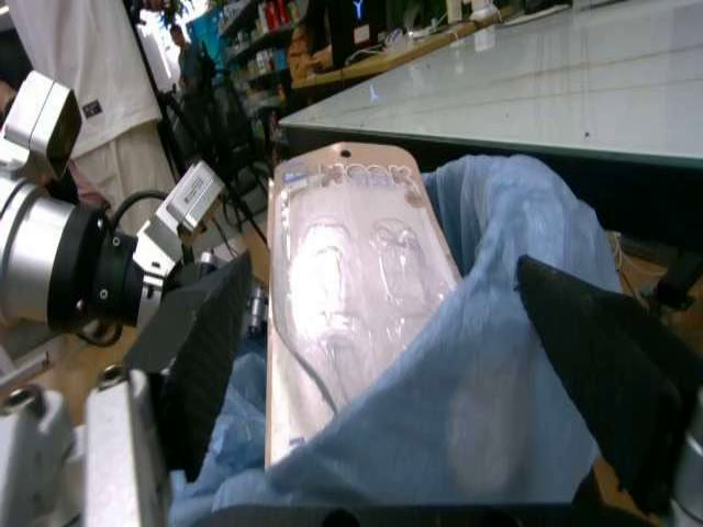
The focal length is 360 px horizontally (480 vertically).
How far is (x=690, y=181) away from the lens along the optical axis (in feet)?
0.589

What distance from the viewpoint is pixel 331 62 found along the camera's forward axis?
6.200 ft

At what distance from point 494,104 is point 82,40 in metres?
1.190

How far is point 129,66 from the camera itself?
1088 mm

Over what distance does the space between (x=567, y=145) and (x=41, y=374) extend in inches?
102.99

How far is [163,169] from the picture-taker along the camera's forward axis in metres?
1.216

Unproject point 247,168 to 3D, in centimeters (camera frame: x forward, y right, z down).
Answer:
(312.2, -88.3, -62.0)

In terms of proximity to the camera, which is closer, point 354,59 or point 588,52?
point 588,52

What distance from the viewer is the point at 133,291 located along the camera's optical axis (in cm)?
25.6

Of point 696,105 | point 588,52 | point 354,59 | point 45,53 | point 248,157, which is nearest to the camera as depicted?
point 696,105

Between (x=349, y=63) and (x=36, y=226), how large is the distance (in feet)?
5.605

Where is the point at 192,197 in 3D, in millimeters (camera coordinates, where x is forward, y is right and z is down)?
(274, -120, -38)

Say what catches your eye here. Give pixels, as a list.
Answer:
- package [352, 296]

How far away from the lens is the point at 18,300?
9.09 inches

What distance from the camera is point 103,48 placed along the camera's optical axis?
104.7 cm

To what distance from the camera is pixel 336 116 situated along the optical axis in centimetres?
58.8

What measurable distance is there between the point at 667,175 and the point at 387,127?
28.3 centimetres

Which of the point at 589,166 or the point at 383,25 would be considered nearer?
the point at 589,166
